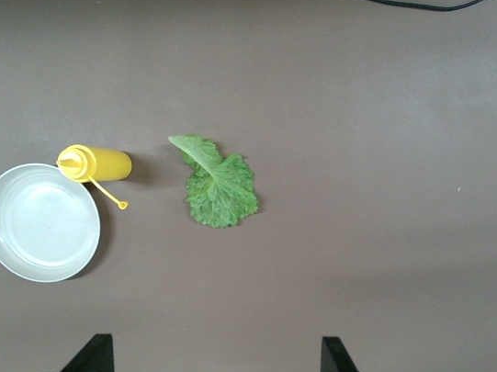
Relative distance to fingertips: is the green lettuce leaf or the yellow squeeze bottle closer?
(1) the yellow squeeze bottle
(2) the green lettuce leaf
1
